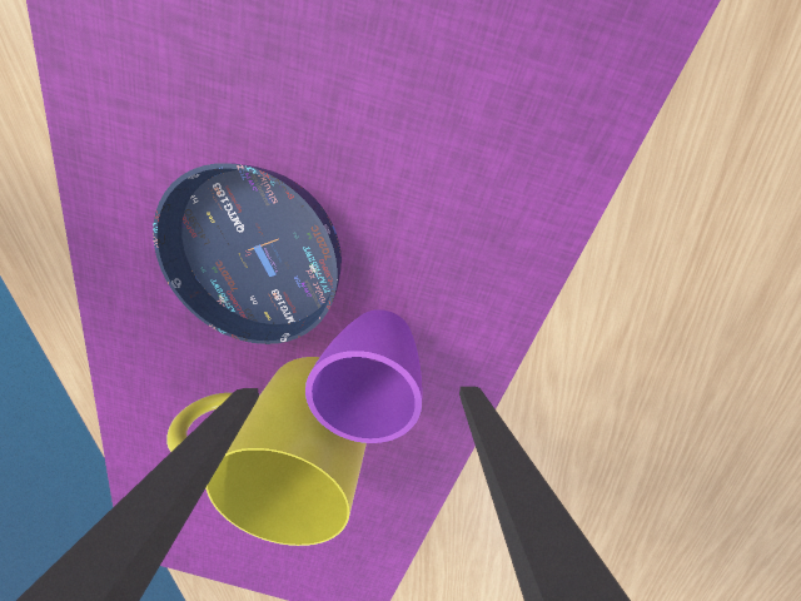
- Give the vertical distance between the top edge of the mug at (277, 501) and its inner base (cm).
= 7
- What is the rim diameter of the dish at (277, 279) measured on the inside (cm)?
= 10
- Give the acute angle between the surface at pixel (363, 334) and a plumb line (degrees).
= 6
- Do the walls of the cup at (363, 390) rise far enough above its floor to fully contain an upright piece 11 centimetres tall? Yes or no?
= No
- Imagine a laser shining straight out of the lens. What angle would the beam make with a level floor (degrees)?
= 64
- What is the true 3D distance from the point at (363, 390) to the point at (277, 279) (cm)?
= 9
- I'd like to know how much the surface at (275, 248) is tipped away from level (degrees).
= 0
